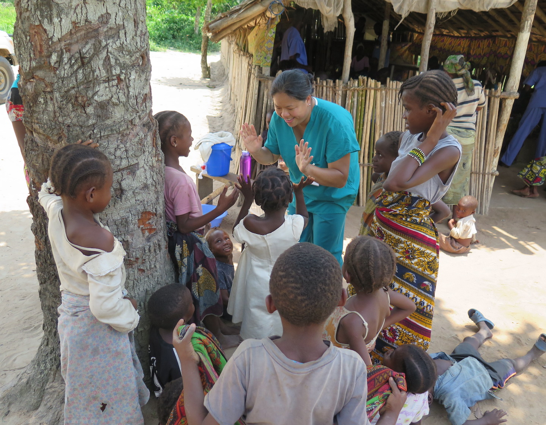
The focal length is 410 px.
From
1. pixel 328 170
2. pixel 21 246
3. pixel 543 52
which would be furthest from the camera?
pixel 543 52

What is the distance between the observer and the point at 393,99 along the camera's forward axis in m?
5.88

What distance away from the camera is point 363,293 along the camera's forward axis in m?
2.14

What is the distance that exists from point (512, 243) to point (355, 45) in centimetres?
659

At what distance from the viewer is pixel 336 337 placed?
205 centimetres

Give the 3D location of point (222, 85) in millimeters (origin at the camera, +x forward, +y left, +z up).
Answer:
(14586, 1783, 4516)

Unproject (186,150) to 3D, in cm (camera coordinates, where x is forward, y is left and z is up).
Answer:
(252, 53, 38)

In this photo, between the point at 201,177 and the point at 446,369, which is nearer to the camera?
the point at 446,369

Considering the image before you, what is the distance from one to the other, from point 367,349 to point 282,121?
1644mm

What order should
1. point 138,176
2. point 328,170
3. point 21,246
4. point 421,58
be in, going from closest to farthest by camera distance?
1. point 138,176
2. point 328,170
3. point 21,246
4. point 421,58

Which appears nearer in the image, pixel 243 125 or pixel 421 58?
pixel 243 125

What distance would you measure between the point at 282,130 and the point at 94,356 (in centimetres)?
189

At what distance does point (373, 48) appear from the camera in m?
10.0

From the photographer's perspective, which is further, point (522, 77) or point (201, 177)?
point (522, 77)

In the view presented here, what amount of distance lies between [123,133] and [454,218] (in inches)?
181

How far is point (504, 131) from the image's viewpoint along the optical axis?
234 inches

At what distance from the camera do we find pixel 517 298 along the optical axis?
3.99m

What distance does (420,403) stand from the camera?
7.15 feet

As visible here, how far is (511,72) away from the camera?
579 centimetres

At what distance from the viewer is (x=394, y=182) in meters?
2.35

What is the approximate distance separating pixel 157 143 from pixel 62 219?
692mm

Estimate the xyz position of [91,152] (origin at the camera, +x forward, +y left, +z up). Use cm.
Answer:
(175, 77, 26)

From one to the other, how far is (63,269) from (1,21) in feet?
80.0
